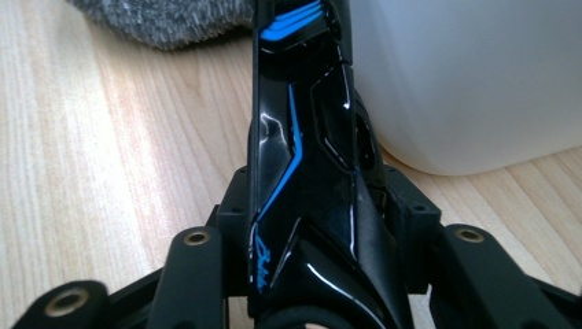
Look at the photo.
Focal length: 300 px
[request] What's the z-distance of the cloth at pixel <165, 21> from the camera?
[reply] 132 mm
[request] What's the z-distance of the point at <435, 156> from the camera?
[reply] 115 mm
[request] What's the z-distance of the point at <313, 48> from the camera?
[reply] 74 mm
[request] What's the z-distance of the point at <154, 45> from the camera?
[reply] 140 mm
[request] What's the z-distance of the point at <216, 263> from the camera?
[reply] 60 mm
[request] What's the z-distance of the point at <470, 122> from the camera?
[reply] 102 mm
